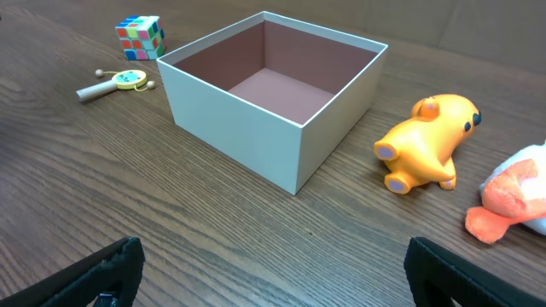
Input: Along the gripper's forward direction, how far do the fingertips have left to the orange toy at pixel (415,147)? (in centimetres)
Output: roughly 16.1 centimetres
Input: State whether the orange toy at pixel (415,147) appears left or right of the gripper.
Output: right
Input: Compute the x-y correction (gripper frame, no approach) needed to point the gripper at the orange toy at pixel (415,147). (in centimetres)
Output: 13.3 centimetres right; 3.0 centimetres down
